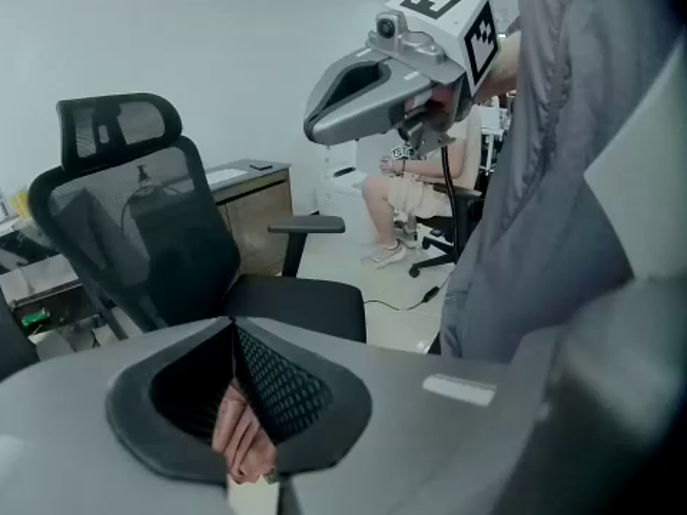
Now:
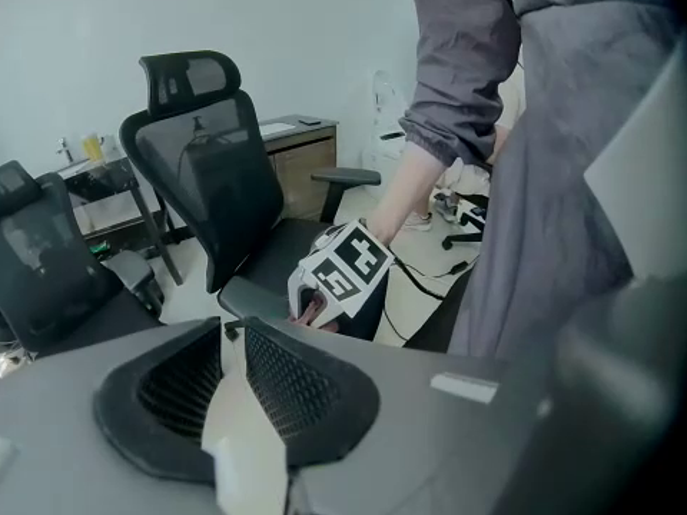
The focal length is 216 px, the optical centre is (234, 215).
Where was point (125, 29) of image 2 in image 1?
[68, 71]
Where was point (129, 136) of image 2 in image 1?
[40, 197]
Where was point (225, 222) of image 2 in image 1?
[169, 294]
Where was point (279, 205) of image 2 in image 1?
[236, 260]
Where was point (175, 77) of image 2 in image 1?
[105, 124]
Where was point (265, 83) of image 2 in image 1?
[214, 129]
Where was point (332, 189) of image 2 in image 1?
[292, 241]
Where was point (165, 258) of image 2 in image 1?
[112, 325]
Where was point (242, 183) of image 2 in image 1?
[188, 244]
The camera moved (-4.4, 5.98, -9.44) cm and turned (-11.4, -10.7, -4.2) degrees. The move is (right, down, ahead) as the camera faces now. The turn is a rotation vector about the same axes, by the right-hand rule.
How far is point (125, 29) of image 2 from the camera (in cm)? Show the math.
Same point in image 1: (68, 71)
Lens distortion: too large to triangulate
Depth ≈ 97.1 cm
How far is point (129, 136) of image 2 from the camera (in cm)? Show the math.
Same point in image 1: (40, 197)
Lens distortion: too large to triangulate
Depth ≈ 46.4 cm
